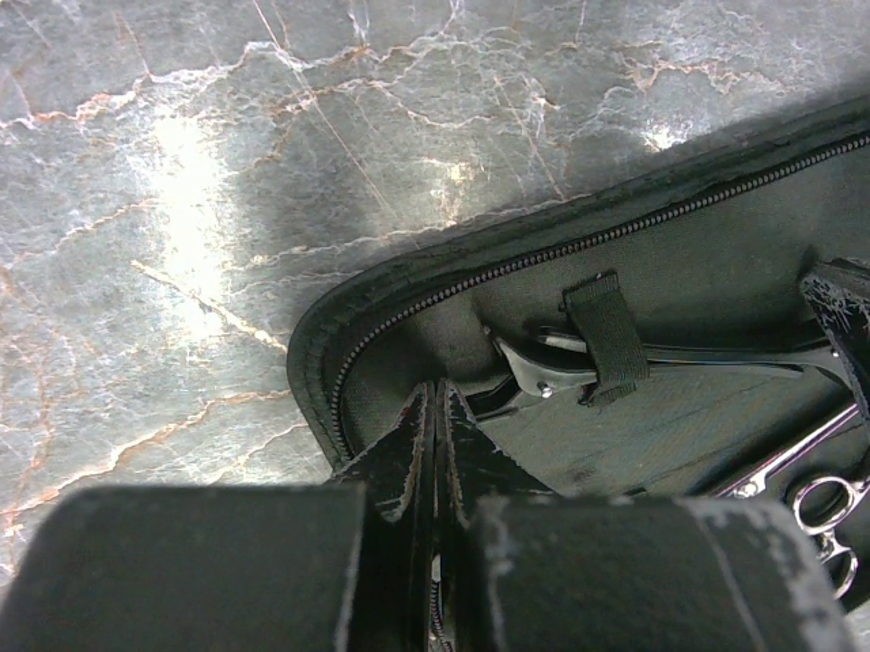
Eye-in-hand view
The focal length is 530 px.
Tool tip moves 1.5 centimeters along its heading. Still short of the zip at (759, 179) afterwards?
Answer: yes
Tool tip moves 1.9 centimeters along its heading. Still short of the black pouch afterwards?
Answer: yes
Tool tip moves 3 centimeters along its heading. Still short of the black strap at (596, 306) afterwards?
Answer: no
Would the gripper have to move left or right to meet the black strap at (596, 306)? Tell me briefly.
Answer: Right, as far as I can tell.
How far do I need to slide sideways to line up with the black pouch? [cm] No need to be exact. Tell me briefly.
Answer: Just about 7 centimeters right.
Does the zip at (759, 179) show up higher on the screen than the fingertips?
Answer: Yes.
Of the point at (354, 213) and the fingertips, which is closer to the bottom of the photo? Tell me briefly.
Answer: The fingertips are closer to the bottom edge than the point at (354, 213).
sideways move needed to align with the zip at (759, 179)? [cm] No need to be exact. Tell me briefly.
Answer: Looks like 8 centimeters right.
